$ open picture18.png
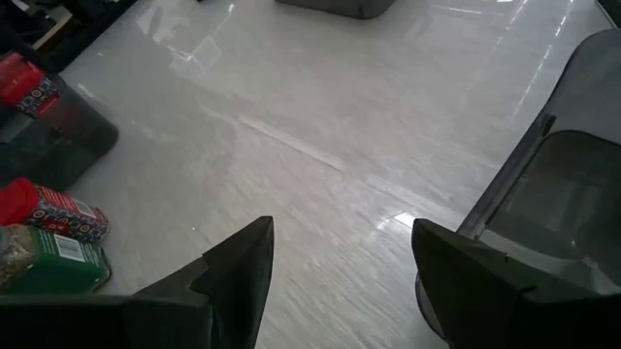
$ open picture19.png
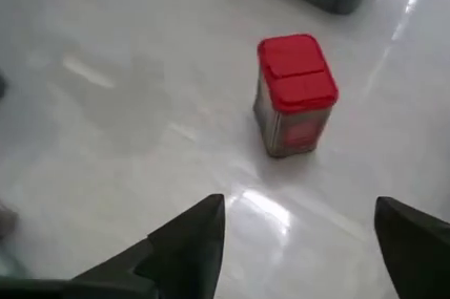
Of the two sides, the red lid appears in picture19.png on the right.
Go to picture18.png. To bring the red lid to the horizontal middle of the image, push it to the right.
